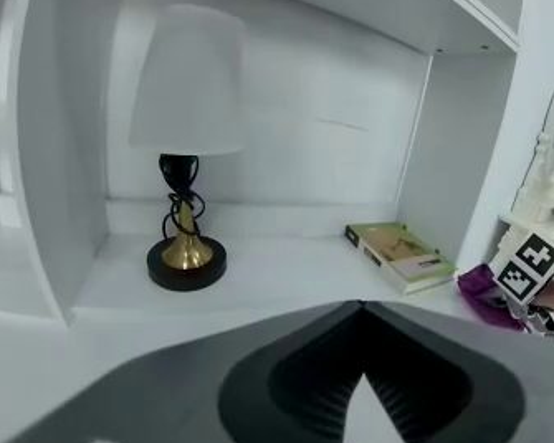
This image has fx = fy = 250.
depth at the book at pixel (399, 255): 50.0 cm
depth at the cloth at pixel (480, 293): 37.1 cm
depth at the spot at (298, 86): 45.9 cm
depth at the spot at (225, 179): 52.1 cm
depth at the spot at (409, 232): 60.2 cm
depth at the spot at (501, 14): 24.2 cm
